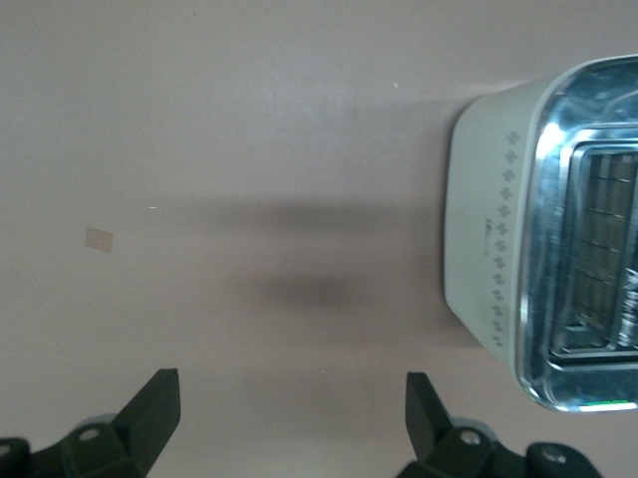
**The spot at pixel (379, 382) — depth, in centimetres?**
Estimated at 47.9 centimetres.

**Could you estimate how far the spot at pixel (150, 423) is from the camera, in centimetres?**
12.4 centimetres or so.

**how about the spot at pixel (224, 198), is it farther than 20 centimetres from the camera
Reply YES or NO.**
YES

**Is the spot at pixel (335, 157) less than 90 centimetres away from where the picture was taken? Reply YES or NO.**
YES

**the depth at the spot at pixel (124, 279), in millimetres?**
That's 442 millimetres.

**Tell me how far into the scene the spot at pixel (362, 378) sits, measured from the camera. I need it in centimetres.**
Depth: 47.7 centimetres.

